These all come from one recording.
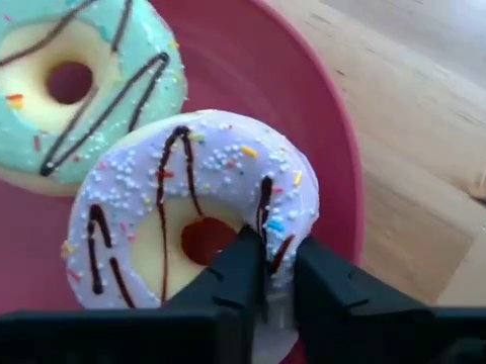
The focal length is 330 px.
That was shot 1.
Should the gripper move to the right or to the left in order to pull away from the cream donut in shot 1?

right

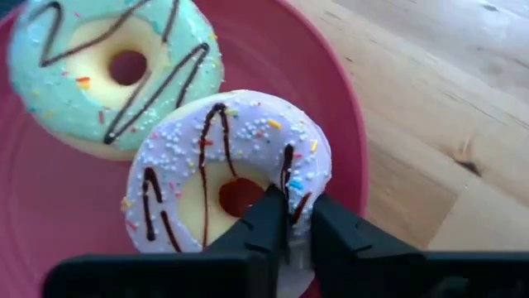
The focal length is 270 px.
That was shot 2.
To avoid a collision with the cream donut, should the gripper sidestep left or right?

right

